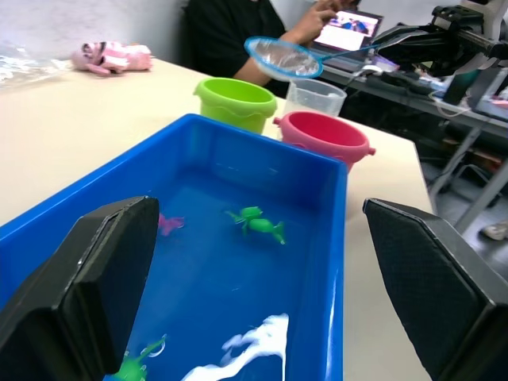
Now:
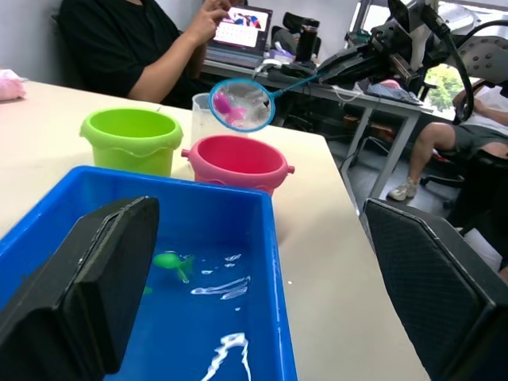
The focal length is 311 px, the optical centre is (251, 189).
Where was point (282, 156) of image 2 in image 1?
[365, 137]
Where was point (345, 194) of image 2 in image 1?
[426, 195]
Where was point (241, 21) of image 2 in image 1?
[348, 26]
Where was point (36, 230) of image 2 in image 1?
[155, 149]
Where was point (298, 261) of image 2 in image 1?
[363, 237]
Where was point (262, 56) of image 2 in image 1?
[363, 62]
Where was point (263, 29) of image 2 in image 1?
[369, 35]
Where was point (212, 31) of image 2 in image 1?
[318, 30]
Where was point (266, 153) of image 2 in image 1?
[350, 132]
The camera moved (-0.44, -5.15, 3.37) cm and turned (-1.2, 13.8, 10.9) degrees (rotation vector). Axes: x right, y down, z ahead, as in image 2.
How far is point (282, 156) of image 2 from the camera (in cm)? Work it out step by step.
Same point in image 1: (365, 137)
Lens distortion: small
Corrected for the turn = (365, 137) rotated by (1.2, -13.8, -10.9) degrees = (275, 120)
Disparity in y = 120 − 156 = -36 px
Pixels from centre = 120 − 189 = -69 px
Depth = (focal length × move down − pixels from centre × move ahead) / disparity = (311 × (-5.15) − (-69) × 3.37) / (-36) = (-1601.65 − (-232.53)) / (-36) = -1369.12 / (-36) = 38.0 cm
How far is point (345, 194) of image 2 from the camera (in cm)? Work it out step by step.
Same point in image 1: (426, 195)
Lens distortion: small
Corrected for the turn = (426, 195) rotated by (1.2, -13.8, -10.9) degrees = (336, 165)
Disparity in y = 165 − 194 = -29 px
Pixels from centre = 165 − 189 = -24 px
Depth = (focal length × move down − pixels from centre × move ahead) / disparity = (311 × (-5.15) − (-24) × 3.37) / (-29) = (-1601.65 − (-80.88)) / (-29) = -1520.77 / (-29) = 52.4 cm
